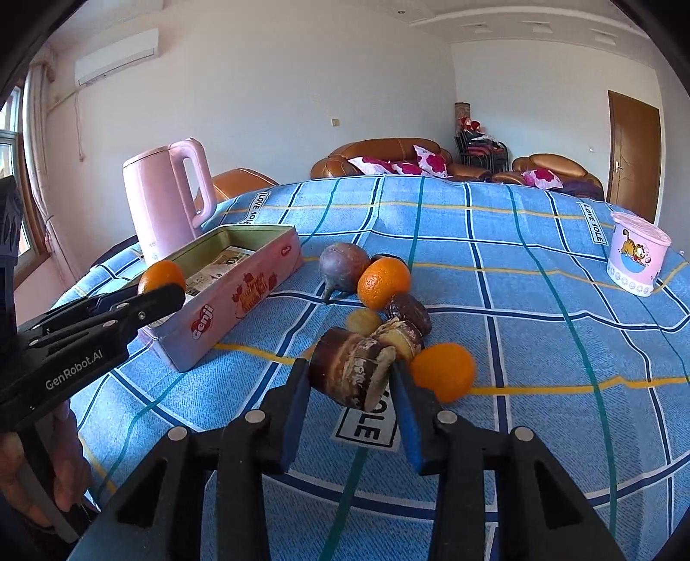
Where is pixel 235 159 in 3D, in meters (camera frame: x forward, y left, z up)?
(1.962, 0.994, 1.212)

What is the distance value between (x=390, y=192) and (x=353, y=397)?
38.1cm

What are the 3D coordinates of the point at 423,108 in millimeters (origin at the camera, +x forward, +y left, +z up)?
(2885, -1042, 2624)

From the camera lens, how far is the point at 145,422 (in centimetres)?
13.2

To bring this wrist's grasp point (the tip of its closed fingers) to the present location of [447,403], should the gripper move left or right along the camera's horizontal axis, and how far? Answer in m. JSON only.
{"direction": "right", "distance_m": 0.057}

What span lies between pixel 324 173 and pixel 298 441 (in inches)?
99.60

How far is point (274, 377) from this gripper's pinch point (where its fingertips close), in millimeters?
69

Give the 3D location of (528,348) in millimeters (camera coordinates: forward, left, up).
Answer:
(158, -131, -37)

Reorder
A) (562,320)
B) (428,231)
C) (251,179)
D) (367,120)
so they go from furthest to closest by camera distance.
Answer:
(367,120)
(251,179)
(428,231)
(562,320)

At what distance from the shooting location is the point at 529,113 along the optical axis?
2417 millimetres

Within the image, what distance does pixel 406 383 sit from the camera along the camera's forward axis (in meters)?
0.096

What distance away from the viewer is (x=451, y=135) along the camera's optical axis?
11.064 ft

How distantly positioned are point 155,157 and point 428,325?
0.485 meters

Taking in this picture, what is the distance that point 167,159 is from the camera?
0.336 meters

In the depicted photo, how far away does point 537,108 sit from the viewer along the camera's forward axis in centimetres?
227.2

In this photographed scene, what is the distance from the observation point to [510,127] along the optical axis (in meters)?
2.769

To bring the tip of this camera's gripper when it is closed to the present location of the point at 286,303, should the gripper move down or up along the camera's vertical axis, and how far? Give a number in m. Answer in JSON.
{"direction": "up", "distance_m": 0.031}

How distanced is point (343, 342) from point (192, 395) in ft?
0.422

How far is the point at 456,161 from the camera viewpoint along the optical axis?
11.283 feet

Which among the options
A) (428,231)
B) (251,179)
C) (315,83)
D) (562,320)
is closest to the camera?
(562,320)

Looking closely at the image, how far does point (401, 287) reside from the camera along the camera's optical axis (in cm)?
20.0

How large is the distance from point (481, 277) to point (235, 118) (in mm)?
2458

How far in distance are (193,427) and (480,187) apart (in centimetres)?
48.0

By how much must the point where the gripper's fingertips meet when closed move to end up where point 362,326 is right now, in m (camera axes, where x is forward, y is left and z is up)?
(0.052, -0.009, 0.017)

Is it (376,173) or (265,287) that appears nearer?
(265,287)

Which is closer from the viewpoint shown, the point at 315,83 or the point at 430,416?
the point at 430,416

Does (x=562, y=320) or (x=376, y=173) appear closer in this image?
(x=562, y=320)
